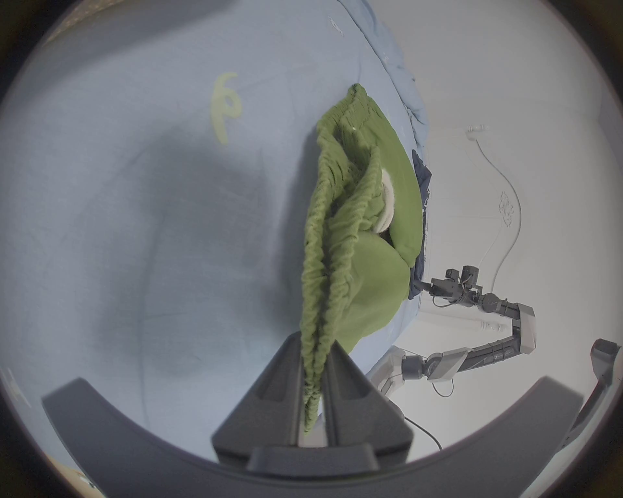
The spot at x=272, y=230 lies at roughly 11.0 cm from the camera.
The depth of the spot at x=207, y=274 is 7.9 cm.
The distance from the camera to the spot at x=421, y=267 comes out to 66.0 cm.
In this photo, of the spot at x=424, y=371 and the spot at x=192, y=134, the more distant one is the spot at x=424, y=371.
